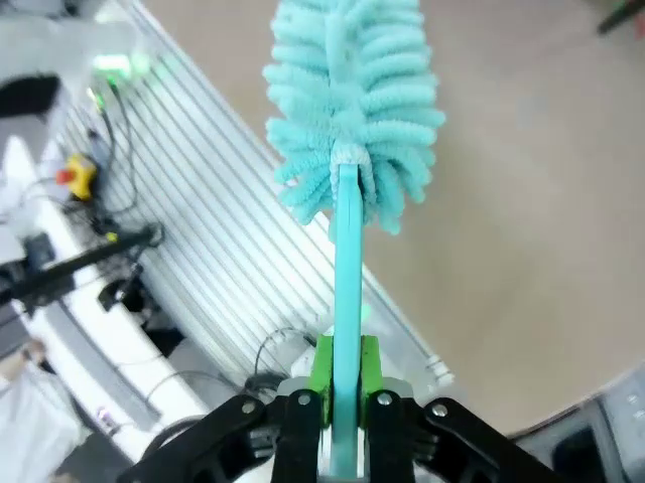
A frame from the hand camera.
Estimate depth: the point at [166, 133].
about 62.9 cm
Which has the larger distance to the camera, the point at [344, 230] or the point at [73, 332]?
the point at [73, 332]
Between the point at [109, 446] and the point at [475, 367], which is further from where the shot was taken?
the point at [109, 446]
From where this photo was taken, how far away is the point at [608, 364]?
about 36.1 cm
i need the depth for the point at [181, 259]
about 71.1 cm
